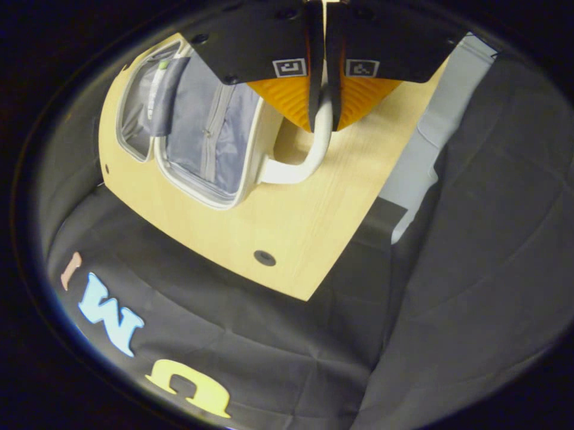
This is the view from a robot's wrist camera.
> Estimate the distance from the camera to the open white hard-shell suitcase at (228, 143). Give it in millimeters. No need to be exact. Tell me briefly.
Approximately 249 mm.
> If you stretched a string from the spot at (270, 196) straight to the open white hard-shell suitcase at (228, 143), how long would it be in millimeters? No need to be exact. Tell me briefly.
It comes to 142 mm.
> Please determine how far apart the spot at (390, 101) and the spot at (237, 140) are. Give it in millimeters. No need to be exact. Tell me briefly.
Best guess: 213 mm.
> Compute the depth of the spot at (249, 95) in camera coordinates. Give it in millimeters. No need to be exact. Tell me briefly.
Its depth is about 193 mm.
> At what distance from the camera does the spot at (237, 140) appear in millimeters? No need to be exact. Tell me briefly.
Somewhere near 240 mm.
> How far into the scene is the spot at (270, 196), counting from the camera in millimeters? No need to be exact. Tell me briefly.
Maybe 356 mm.
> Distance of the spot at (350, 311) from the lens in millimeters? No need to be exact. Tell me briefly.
That's 760 mm.
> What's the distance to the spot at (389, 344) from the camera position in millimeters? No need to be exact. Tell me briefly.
Around 543 mm.
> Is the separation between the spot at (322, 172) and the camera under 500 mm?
yes
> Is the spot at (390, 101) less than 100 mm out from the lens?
no
